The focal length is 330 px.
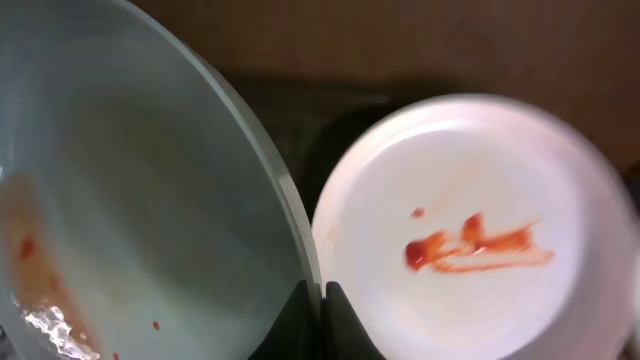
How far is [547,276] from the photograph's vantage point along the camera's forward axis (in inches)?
8.80

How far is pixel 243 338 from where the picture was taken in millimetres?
120

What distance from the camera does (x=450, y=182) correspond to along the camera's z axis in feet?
0.721

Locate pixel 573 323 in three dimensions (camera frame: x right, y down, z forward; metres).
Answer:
(0.170, 0.096, 0.213)

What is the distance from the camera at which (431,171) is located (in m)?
0.219

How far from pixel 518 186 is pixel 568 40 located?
12.7cm

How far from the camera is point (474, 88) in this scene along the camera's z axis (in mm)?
235

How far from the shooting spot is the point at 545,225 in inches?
8.62

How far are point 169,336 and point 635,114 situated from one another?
13.34 inches

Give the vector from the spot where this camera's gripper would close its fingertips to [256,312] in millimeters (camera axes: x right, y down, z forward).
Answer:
(-22, 13, 21)

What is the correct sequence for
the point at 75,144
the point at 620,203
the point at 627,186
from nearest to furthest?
the point at 75,144, the point at 620,203, the point at 627,186

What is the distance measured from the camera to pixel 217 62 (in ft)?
0.736

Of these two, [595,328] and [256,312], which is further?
[595,328]

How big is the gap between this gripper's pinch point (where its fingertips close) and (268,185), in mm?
37

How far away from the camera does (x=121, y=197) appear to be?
124mm

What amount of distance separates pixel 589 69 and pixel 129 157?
31.2 cm

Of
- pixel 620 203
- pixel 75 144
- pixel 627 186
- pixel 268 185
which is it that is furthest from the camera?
pixel 627 186

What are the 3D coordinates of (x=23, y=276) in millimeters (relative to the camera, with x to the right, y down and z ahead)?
(-128, 43, 140)

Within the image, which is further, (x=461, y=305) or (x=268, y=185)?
(x=461, y=305)

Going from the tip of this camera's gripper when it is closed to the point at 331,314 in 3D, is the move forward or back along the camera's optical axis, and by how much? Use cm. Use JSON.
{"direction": "back", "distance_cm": 2.4}

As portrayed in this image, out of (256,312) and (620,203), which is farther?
(620,203)

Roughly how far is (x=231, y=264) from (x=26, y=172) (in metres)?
0.098

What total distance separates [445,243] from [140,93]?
197mm

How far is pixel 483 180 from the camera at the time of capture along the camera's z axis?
0.714 ft

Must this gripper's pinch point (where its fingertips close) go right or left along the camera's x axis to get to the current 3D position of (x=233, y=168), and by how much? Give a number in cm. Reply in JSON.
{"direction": "left", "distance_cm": 2.7}

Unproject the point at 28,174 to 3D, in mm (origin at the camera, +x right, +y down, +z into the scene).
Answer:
(-120, -2, 134)

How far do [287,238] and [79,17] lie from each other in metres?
0.100
